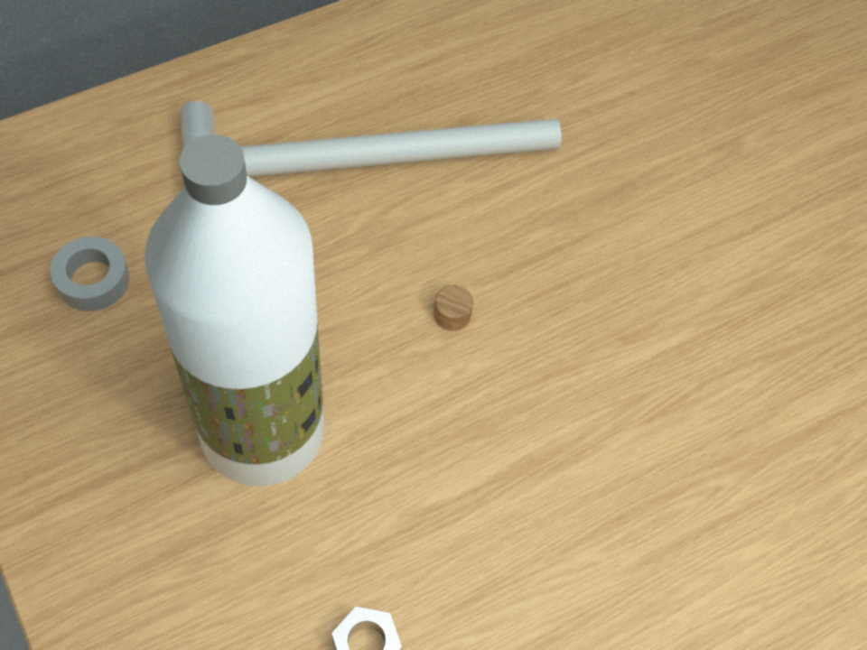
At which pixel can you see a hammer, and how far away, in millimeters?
[378, 144], 896 millimeters

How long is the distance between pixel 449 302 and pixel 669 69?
323 mm

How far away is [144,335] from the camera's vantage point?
32.67 inches

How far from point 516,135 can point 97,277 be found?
34.7 centimetres

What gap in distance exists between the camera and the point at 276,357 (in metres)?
0.624

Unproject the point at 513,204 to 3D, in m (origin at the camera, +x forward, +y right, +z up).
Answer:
(0.906, 0.064, 0.097)

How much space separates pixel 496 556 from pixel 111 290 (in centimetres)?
34.0

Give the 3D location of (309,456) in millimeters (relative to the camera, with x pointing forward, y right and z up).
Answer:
(777, -86, -91)

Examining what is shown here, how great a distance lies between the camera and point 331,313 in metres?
0.848

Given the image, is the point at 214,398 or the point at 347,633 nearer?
the point at 214,398

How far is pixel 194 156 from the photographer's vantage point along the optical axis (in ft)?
1.733

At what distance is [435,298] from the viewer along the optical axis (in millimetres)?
834

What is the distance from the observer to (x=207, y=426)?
709 mm

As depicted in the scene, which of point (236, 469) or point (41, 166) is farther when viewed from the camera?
point (41, 166)

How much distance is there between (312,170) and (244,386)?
0.303m

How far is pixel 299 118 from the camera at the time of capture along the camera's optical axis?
93.6 cm

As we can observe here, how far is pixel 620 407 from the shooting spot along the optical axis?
2.702 feet
